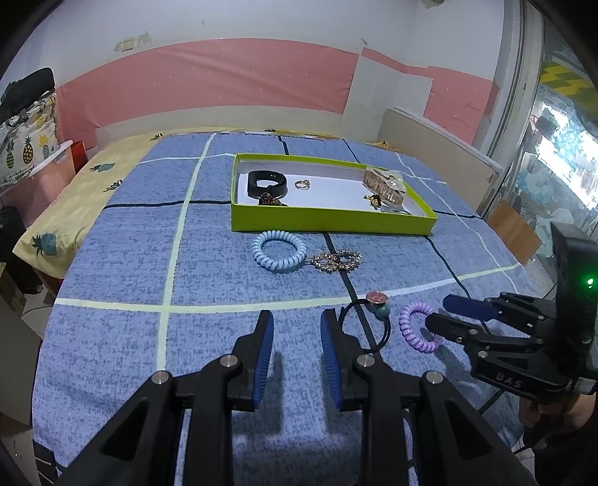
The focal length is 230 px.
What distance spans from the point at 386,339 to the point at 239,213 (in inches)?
7.05

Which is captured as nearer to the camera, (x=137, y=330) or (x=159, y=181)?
(x=137, y=330)

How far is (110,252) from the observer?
18.3 centimetres

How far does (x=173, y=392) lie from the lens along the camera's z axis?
0.191 ft

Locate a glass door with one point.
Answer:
[561,157]

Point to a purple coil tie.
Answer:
[408, 325]

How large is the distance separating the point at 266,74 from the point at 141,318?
4.736 ft

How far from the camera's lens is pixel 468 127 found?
0.795 metres

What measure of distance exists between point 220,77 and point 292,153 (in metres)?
1.124

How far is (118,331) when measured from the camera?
12.9 cm

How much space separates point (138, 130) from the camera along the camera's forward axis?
1112 mm

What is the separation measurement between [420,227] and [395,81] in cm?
151.2

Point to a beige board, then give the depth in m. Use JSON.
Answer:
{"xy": [430, 149], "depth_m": 1.026}

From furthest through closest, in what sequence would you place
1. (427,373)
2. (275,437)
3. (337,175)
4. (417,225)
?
1. (337,175)
2. (417,225)
3. (275,437)
4. (427,373)

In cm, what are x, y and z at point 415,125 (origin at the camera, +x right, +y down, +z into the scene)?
(68.5, -70.5, 110.7)

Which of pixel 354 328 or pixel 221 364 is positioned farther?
pixel 354 328

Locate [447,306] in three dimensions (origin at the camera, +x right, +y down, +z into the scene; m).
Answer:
(0.146, 0.059, 0.186)

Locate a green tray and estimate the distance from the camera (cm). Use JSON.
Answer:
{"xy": [329, 220], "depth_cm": 25.1}

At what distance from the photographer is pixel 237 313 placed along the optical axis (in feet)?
0.550

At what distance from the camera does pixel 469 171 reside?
2.625 ft

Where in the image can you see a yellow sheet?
(75, 202)

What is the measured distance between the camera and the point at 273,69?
1.089 m
